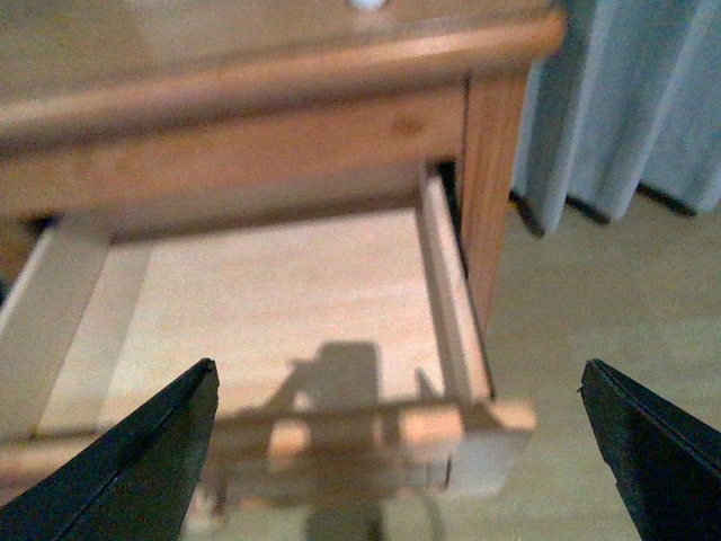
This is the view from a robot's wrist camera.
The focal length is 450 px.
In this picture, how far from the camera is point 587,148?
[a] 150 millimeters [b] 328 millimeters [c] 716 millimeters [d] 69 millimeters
[c] 716 millimeters
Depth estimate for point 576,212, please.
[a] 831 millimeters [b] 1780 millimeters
[a] 831 millimeters
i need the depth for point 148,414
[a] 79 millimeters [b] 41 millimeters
[a] 79 millimeters
